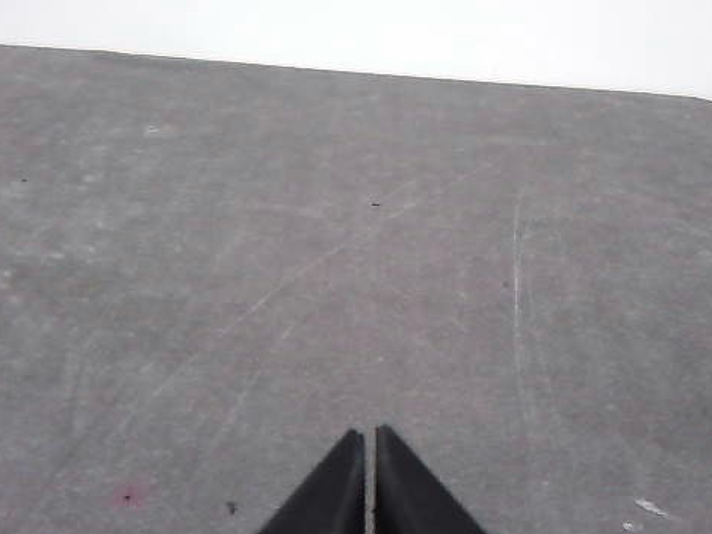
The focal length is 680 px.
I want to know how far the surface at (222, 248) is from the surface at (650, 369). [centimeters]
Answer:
23.6
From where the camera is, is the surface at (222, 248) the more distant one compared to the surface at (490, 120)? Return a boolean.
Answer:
False
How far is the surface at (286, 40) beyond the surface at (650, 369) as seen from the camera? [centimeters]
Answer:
34.7
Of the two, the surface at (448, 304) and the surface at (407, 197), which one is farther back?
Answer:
surface at (407, 197)
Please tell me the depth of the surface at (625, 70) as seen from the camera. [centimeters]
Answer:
68.5
